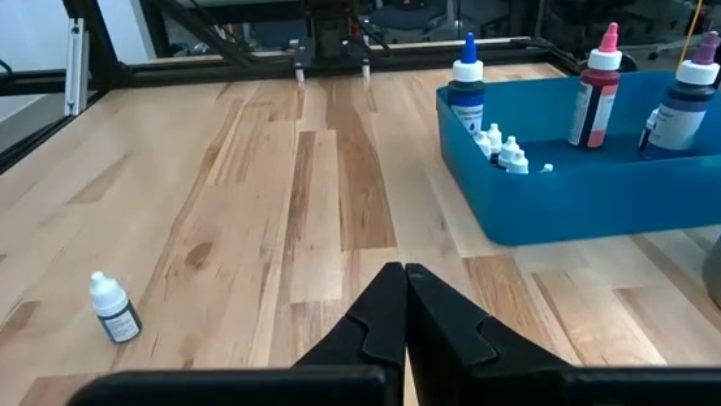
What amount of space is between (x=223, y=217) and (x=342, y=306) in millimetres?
153

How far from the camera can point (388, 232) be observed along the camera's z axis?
13.41 inches

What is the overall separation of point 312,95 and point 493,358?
60.4 centimetres

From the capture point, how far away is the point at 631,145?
17.32 inches

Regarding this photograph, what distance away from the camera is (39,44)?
7.937 ft

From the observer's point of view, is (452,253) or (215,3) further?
(215,3)

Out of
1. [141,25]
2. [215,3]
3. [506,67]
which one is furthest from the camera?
[141,25]

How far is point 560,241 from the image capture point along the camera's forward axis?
31.9 cm

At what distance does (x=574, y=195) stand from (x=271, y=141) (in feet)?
1.101

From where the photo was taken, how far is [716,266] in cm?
26.3

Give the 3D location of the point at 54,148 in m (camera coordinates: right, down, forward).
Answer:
(-0.371, -0.065, 0.512)

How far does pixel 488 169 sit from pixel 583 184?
64 mm

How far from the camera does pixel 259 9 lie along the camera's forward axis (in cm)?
104.7

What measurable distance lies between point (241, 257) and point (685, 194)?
1.085ft

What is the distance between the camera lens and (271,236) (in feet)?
1.133

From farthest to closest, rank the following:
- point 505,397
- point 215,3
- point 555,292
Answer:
point 215,3 > point 555,292 > point 505,397

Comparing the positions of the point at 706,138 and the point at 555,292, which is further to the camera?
the point at 706,138

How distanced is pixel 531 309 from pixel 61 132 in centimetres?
60.0

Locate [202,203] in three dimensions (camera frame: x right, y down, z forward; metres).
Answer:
(-0.146, 0.001, 0.391)

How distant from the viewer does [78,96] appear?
2.017 feet

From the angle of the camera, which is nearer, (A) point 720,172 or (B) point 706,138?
(A) point 720,172

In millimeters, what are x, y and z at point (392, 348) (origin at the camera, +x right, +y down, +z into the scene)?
(5, 22, 63)

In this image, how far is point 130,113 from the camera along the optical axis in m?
0.601
